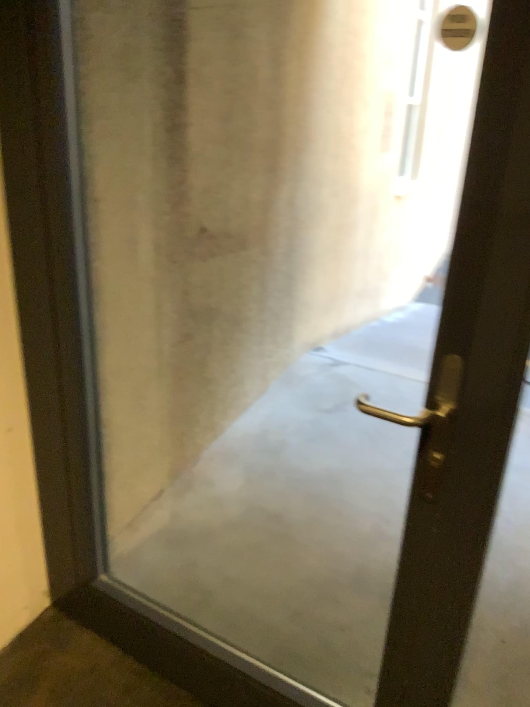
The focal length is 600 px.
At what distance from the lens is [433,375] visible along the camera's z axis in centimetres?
104

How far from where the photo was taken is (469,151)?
0.88 m

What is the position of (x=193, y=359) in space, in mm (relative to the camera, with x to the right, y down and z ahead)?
(-320, 60, 2695)

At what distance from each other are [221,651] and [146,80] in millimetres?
1634

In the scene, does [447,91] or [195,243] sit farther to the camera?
[447,91]

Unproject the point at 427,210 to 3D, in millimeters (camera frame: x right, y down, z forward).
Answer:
(883, -731, 3209)

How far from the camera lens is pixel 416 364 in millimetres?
3543

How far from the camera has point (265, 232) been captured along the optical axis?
10.5 ft

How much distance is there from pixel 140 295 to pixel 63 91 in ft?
2.65

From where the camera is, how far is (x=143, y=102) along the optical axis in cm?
181

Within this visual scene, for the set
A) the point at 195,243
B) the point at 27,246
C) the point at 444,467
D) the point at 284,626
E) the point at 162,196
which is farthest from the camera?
the point at 195,243

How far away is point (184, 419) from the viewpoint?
8.63 ft

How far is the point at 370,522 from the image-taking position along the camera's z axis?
2398 mm

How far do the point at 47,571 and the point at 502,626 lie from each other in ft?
4.84

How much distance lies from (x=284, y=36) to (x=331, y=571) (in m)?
2.48

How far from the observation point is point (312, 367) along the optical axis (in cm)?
380

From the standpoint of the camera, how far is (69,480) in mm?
1667

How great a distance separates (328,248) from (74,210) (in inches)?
104

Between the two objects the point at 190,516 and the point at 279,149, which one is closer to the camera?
the point at 190,516

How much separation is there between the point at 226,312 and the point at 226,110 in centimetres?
90

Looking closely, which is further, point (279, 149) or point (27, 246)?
point (279, 149)

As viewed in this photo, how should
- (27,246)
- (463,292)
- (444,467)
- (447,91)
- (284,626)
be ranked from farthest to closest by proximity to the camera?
(447,91) → (284,626) → (27,246) → (444,467) → (463,292)

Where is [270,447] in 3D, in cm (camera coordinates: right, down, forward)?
(3, 50, 290)
